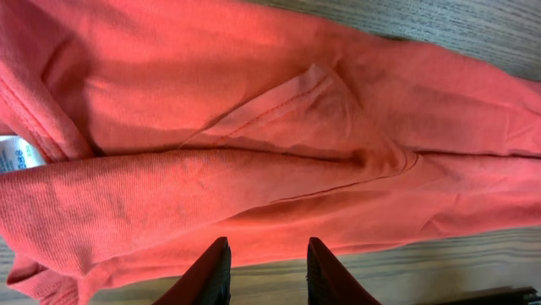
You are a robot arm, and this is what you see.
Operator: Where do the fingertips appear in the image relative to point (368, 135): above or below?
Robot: Below.
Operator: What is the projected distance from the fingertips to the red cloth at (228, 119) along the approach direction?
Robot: 8.1 centimetres.
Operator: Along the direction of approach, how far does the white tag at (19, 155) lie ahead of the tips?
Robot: 5.1 centimetres.
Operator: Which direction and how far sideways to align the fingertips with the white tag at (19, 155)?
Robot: Left 12.6 centimetres.
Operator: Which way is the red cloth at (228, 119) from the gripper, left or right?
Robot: Left.
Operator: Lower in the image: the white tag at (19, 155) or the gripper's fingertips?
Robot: The gripper's fingertips.
